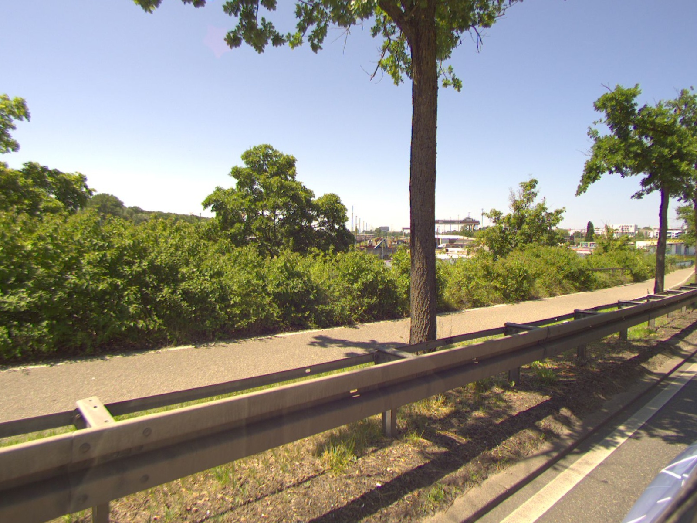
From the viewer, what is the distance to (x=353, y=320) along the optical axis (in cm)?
784

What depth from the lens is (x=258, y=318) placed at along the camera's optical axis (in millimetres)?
6664

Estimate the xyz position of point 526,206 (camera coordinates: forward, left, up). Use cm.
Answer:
(2187, -883, 263)

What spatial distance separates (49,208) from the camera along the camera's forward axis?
22.2 ft

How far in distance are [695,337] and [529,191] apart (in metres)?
14.9

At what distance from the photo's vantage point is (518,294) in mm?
12823

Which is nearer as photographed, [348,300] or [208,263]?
[208,263]

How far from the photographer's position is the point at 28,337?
15.5ft

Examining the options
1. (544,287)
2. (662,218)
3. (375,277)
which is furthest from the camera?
(544,287)

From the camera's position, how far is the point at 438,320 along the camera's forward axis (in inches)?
340

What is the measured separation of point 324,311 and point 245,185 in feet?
26.7

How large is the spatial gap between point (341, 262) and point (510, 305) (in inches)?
204

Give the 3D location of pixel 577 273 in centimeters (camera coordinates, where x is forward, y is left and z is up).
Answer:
(1753, -900, -46)

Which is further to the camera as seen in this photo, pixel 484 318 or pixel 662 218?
pixel 662 218

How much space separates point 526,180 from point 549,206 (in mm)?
2360

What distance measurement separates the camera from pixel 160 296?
5858 mm

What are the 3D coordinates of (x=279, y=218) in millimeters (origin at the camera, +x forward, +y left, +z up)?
(14377, 2317, 1376)

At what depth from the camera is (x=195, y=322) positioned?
604cm

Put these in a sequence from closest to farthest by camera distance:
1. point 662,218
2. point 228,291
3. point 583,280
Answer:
point 228,291 < point 662,218 < point 583,280

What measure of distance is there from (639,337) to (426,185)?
5553mm

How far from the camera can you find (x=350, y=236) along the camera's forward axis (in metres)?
15.9

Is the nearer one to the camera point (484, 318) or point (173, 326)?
point (173, 326)

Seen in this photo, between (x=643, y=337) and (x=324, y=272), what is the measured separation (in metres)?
5.62
